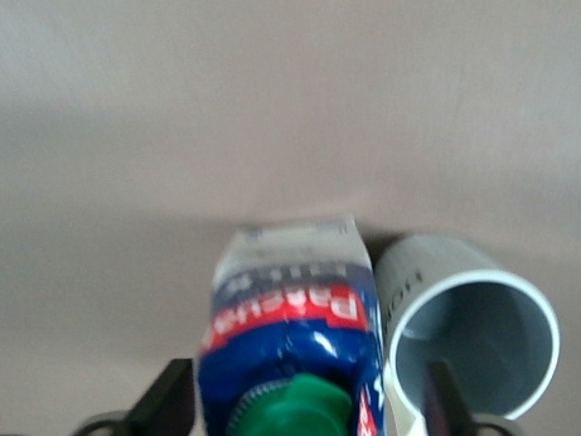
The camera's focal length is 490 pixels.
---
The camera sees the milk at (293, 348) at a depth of 15 centimeters.
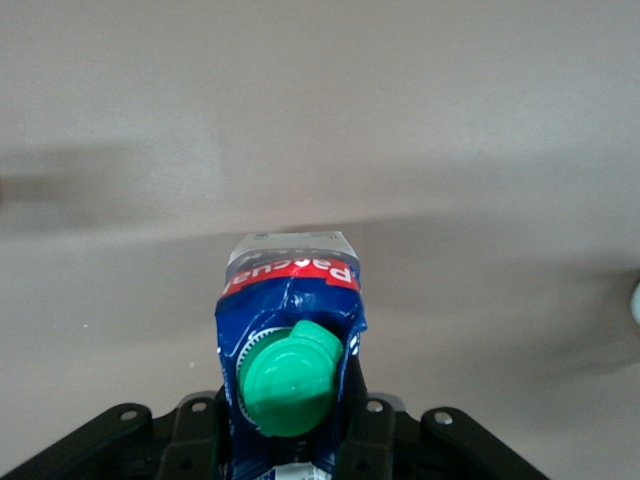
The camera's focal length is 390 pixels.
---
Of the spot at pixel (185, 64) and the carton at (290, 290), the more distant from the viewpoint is the spot at pixel (185, 64).
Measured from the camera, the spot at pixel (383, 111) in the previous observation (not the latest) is 30 centimeters away.
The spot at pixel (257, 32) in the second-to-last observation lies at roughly 29 centimeters from the camera.
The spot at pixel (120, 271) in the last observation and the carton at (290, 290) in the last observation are 30 centimeters apart.
